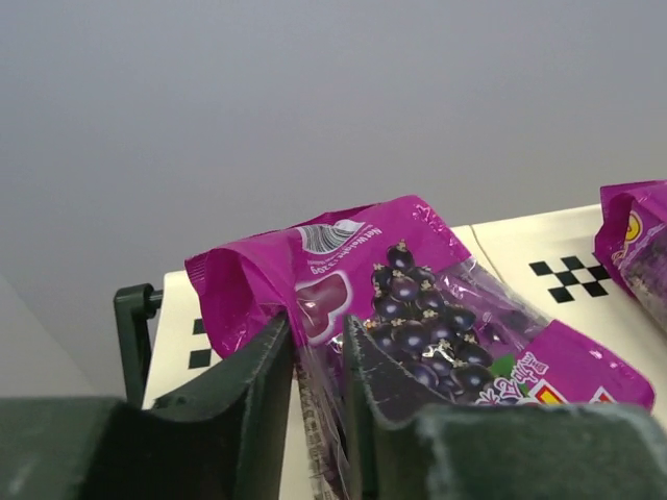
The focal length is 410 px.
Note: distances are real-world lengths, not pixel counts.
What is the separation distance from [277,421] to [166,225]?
0.382 m

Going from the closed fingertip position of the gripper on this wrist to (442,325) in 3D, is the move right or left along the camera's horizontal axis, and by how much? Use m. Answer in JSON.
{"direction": "right", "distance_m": 0.051}

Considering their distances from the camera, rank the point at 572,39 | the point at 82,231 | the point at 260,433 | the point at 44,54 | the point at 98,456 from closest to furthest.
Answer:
1. the point at 98,456
2. the point at 260,433
3. the point at 44,54
4. the point at 572,39
5. the point at 82,231

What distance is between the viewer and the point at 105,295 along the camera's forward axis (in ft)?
1.613

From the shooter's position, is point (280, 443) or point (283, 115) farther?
point (283, 115)

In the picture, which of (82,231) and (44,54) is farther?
(82,231)

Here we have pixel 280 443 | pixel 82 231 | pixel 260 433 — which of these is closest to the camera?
pixel 260 433

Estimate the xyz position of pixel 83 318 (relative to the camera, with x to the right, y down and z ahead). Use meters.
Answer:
(-0.323, 0.082, 0.508)

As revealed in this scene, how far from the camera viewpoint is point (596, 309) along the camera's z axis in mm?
249

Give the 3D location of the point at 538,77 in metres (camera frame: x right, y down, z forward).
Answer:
(0.204, -0.181, 0.414)

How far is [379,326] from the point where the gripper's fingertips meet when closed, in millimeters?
29

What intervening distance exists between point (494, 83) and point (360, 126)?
144 mm

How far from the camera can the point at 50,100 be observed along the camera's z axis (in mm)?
349

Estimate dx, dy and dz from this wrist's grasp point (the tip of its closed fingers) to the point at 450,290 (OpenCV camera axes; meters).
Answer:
(0.058, -0.008, 0.037)

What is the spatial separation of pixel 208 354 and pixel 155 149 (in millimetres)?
245

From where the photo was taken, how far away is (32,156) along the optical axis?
0.375m

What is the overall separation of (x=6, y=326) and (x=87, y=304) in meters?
0.079

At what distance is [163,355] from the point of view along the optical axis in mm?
241

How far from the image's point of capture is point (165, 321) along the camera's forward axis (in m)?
0.260

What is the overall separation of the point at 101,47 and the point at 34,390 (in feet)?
1.278

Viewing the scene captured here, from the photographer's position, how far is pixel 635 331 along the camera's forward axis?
236mm

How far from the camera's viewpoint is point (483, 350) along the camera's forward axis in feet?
0.545

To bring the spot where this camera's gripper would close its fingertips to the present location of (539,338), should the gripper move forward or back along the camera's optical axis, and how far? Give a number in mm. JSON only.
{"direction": "forward", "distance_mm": 23}

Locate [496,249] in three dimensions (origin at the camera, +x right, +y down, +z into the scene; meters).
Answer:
(0.113, -0.003, 0.294)

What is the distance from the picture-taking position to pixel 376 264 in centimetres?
18.0

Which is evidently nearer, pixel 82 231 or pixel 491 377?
pixel 491 377

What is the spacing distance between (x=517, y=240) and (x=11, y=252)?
1.644 feet
